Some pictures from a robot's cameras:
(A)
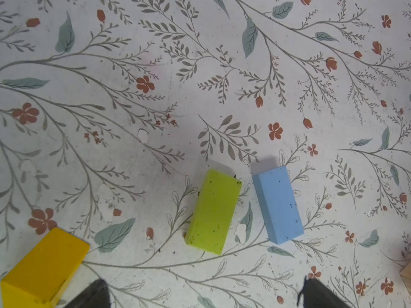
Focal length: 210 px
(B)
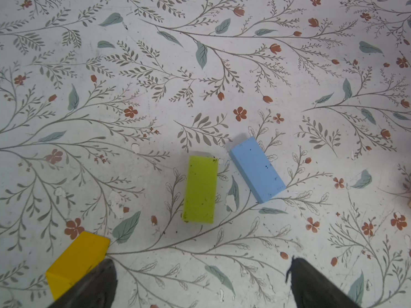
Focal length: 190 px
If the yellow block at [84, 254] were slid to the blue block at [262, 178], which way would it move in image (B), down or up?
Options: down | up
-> up
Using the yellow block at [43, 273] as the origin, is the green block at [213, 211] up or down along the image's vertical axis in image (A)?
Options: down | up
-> up
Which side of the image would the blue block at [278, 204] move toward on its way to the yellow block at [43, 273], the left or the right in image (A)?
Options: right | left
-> left
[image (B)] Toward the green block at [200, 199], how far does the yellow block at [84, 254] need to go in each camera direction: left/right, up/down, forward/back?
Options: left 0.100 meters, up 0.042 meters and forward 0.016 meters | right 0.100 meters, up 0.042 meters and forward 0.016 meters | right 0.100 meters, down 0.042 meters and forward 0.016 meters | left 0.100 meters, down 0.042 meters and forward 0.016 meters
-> right 0.100 meters, up 0.042 meters and forward 0.016 meters
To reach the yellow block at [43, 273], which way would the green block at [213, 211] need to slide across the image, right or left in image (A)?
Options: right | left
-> left
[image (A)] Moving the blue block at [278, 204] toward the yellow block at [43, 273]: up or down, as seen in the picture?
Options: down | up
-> down
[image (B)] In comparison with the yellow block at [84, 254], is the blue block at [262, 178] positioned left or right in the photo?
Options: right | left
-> right
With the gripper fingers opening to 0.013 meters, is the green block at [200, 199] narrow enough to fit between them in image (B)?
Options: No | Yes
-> No
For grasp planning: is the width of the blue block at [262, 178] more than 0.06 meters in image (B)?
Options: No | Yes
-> No
